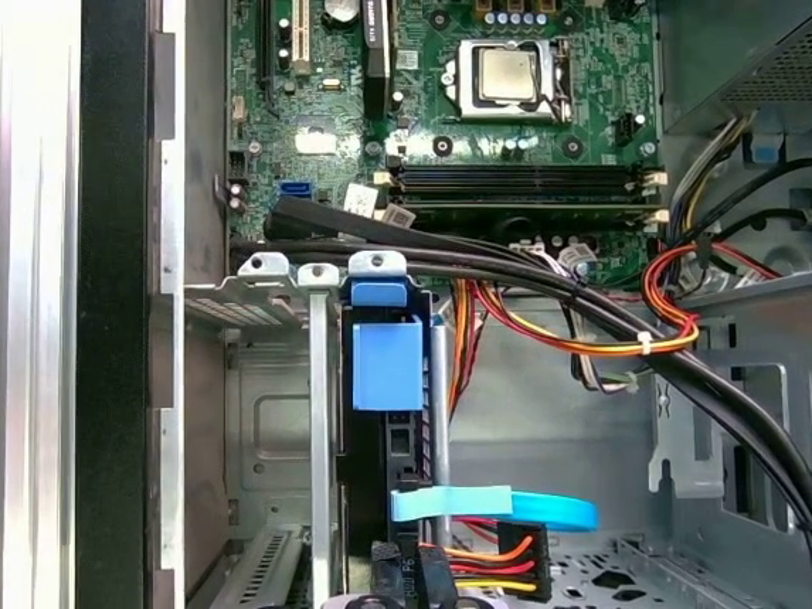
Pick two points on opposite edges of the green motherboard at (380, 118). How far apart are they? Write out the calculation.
True size ≈ 24.4 cm
Endpoints: (230, 118), (656, 118)
Size in pixels = 656 - 230 = 426 px
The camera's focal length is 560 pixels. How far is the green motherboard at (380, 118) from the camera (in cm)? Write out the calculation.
Distance from the camera = focal length × true size / size in pixels = 560 × 24.4 / 426 = 32.1 cm
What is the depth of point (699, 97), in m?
0.296
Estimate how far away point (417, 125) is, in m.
0.316
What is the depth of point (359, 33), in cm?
31.7
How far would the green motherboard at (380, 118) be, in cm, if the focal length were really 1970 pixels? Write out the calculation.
Distance from the camera = focal length × true size / size in pixels = 1970 × 24.4 / 426 = 112.8 cm
